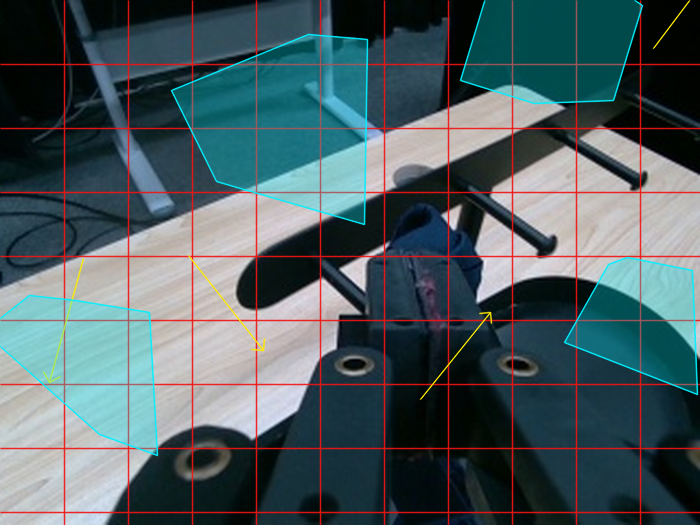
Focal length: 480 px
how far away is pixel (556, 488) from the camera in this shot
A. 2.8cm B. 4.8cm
B. 4.8cm
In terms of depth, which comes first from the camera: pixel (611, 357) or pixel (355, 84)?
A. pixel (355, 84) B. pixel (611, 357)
B. pixel (611, 357)
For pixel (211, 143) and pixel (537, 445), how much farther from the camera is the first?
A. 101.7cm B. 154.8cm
B. 154.8cm
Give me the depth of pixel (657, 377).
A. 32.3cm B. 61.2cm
A. 32.3cm
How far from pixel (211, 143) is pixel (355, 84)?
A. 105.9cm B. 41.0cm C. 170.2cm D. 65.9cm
D. 65.9cm
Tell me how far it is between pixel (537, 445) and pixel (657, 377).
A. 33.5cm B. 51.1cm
A. 33.5cm
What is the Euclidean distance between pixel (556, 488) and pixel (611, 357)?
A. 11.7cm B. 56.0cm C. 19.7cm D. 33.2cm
D. 33.2cm
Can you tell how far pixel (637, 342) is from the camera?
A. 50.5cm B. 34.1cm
B. 34.1cm
